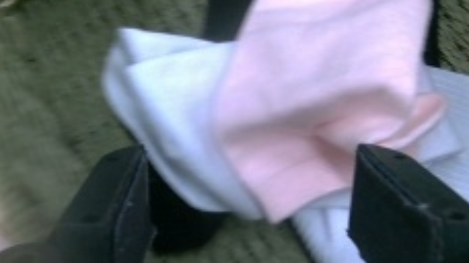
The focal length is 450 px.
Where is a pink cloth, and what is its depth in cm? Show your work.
Pixel: (319, 95)
Endpoints: (213, 119), (430, 11)
Size in pixels = sqrt((430 - 213)**2 + (119 - 11)**2) = 242 px
Actual size ~ 9.4 cm
Depth = focal length * actual size / size in pixels = 450 * 9.4 / 242 = 17.5 cm
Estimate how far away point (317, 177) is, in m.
0.185
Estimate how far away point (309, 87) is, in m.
0.170
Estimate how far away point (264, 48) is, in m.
0.186
